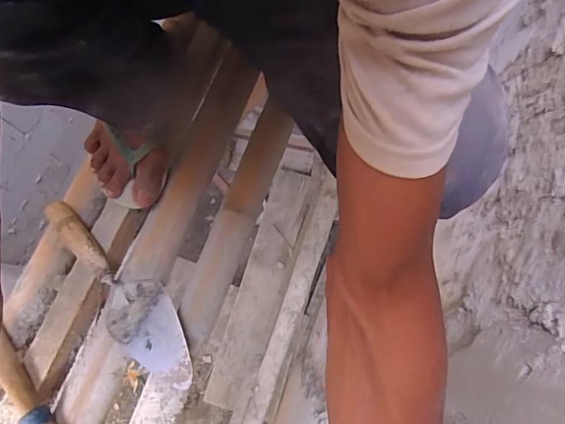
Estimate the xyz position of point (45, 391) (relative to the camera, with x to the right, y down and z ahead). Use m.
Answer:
(-0.297, 0.225, 0.536)

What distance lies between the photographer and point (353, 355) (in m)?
0.30

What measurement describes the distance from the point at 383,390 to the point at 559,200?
1.035 feet

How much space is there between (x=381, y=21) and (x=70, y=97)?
0.27 metres

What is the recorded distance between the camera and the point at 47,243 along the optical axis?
0.58 metres

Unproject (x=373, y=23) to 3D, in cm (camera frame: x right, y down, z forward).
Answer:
(4.2, -8.8, 20.5)

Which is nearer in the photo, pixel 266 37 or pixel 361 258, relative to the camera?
pixel 361 258

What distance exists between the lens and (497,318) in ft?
1.60

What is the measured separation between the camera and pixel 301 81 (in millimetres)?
377

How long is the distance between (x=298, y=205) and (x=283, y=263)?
31.3cm

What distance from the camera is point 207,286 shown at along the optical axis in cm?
60.0

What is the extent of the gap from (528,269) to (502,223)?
0.12 metres

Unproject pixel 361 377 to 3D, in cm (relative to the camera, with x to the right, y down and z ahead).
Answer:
(5.5, 11.5, 30.1)

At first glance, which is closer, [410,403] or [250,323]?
[410,403]

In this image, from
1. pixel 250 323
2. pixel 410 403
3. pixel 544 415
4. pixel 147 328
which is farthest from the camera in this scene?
pixel 250 323

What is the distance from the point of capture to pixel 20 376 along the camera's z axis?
516 millimetres

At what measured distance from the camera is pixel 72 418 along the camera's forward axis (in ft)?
1.69

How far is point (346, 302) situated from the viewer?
305 millimetres

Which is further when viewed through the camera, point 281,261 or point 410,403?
point 281,261

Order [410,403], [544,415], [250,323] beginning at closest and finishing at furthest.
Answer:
[410,403]
[544,415]
[250,323]

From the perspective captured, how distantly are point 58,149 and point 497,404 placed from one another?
6.480 ft

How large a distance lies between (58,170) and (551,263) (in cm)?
206.1

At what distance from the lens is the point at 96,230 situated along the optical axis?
23.73 inches
